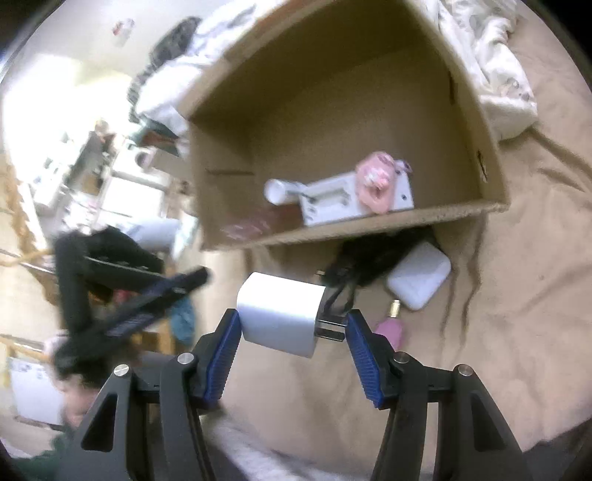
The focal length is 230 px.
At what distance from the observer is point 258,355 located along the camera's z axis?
0.273 meters

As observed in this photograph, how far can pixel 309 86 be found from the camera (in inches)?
8.65

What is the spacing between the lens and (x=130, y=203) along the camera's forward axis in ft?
6.870

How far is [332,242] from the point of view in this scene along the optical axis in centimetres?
23.9

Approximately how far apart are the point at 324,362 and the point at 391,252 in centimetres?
12.6

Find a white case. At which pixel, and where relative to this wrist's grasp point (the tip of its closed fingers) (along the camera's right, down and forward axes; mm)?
(419, 274), offset (101, -22, 36)

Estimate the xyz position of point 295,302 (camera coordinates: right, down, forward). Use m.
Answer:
(0.000, 0.021, 0.103)

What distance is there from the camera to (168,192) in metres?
2.440

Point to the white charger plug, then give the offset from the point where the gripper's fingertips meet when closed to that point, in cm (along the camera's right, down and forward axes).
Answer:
[281, 318], offset (-0.7, -0.8, -2.7)

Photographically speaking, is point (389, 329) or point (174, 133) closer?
point (389, 329)

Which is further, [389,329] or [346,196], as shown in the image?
[346,196]

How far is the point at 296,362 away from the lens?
0.234 meters

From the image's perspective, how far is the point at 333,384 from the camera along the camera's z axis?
0.199m

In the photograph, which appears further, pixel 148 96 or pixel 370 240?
pixel 148 96

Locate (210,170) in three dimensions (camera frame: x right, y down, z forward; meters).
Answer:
(-0.106, -0.109, 0.259)

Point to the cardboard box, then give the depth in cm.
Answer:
(369,229), 12.9 cm

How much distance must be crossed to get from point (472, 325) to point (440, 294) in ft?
0.128

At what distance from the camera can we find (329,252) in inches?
9.39

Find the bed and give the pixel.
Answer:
(517, 296)

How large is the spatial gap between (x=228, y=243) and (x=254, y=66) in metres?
0.192

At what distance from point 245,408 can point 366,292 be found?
24.0cm
